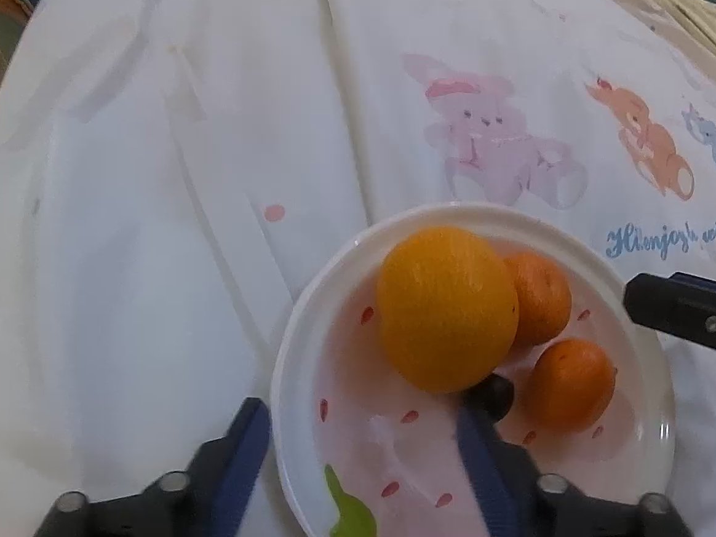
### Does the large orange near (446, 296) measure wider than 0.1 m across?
No

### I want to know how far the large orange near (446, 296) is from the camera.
~0.124 m

